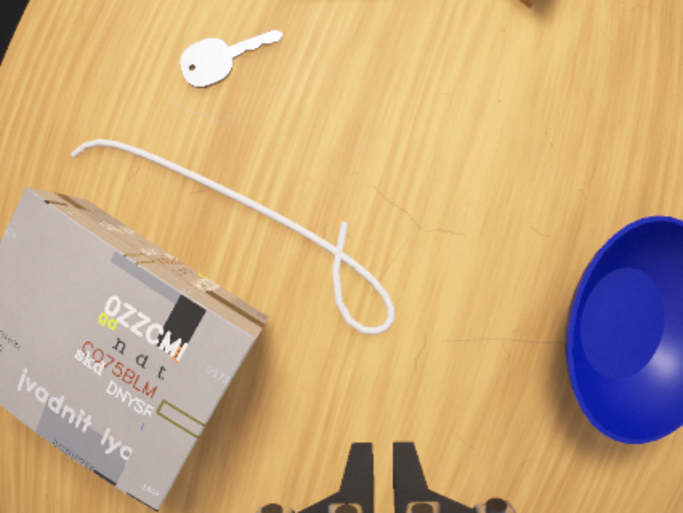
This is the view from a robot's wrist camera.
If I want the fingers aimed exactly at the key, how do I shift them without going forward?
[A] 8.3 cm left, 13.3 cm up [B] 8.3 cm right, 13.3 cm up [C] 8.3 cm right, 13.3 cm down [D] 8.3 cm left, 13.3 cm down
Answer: [A] 8.3 cm left, 13.3 cm up
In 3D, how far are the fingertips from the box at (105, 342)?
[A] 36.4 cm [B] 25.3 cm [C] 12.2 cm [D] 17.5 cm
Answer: [C] 12.2 cm
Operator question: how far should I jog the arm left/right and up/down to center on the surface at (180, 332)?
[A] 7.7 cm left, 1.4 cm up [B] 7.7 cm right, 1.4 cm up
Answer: [A] 7.7 cm left, 1.4 cm up
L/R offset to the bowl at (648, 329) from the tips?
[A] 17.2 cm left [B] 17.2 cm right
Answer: [B] 17.2 cm right
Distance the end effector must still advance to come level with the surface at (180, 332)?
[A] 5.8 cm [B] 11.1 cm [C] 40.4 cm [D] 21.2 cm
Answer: [A] 5.8 cm
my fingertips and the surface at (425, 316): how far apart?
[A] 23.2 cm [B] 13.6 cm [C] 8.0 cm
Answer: [B] 13.6 cm
